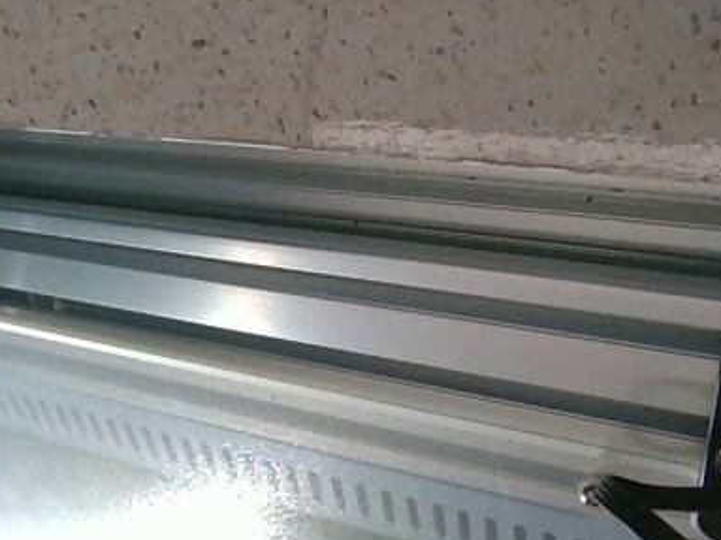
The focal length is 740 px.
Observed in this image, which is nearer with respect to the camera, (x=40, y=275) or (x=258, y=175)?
(x=258, y=175)

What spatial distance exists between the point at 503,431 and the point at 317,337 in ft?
0.240

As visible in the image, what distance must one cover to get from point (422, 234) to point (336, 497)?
129 mm

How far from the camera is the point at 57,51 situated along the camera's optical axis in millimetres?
257

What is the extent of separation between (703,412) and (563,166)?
0.083 m

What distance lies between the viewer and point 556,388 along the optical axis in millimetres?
223

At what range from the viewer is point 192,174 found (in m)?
0.260

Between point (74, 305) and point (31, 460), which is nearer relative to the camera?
point (74, 305)

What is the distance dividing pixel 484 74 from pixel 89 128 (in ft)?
0.478

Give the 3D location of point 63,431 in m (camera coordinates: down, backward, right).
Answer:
(0.082, -0.379, -0.148)

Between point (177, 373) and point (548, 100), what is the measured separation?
0.192 metres

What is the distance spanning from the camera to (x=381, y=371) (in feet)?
0.841

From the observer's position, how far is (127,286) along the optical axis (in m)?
0.298

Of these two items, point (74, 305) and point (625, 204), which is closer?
point (625, 204)

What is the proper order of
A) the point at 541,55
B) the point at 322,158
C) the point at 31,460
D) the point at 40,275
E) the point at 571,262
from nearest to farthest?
the point at 541,55 → the point at 571,262 → the point at 322,158 → the point at 40,275 → the point at 31,460

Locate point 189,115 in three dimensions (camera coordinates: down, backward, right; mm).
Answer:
(-48, -243, -53)

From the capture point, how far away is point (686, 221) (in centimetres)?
18.4

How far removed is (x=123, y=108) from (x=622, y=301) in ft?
0.562

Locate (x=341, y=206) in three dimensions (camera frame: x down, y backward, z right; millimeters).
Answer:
(-20, -237, -5)

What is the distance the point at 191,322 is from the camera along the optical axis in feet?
0.961

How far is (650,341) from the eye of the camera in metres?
0.201

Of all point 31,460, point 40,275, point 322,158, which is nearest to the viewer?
point 322,158

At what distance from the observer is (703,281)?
18.9 centimetres
